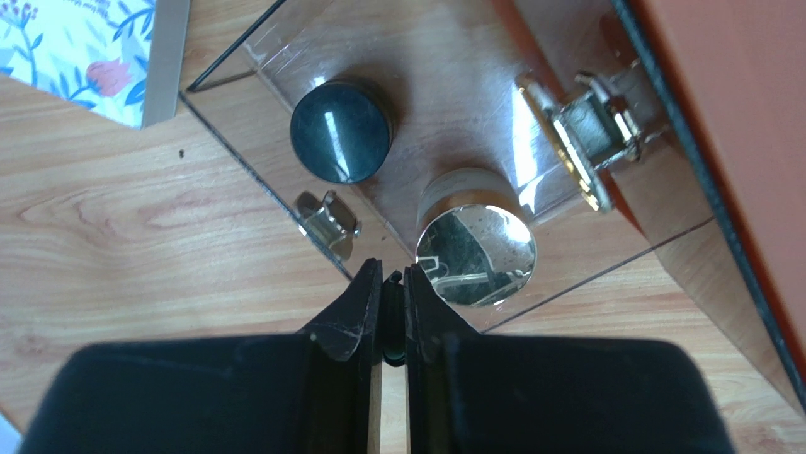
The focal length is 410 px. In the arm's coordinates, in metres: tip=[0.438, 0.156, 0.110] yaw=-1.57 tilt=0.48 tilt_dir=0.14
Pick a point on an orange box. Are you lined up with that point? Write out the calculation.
Orange box: at (747, 113)
Spot straight below the gripper: (409, 193)
Error right in the picture: about 0.062 m
Error up in the picture: about 0.066 m
Picture right, in the arm's axes = (cos(yaw), sin(yaw)) = (cos(-1.57), sin(-1.57)) = (0.001, -1.000)
Picture up, in the arm's axes = (-sin(yaw), cos(yaw)) = (1.000, 0.001)
Move = error right * picture right + error up * picture up = 0.062 * (0.001, -1.000) + 0.066 * (1.000, 0.001) = (0.066, -0.062) m
Goal = tip + move = (0.438, 0.156) + (0.066, -0.062) = (0.504, 0.094) m
Length of the move = sqrt(0.066^2 + (-0.062)^2) = 0.091 m
Lined up (within 0.02 m)? 0.091 >= 0.02, so no
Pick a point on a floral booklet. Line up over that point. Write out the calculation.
Floral booklet: at (85, 47)
Spot straight below the gripper: (409, 193)
Error right in the picture: about -0.145 m
Error up in the picture: about 0.079 m
Picture right, in the arm's axes = (cos(yaw), sin(yaw)) = (cos(-1.57), sin(-1.57)) = (0.001, -1.000)
Picture up, in the arm's axes = (-sin(yaw), cos(yaw)) = (1.000, 0.001)
Move = error right * picture right + error up * picture up = -0.145 * (0.001, -1.000) + 0.079 * (1.000, 0.001) = (0.079, 0.145) m
Goal = tip + move = (0.438, 0.156) + (0.079, 0.145) = (0.517, 0.301) m
Length of the move = sqrt(0.079^2 + 0.145^2) = 0.165 m
Lined up to begin with (within 0.02 m)? 0.165 >= 0.02, so no
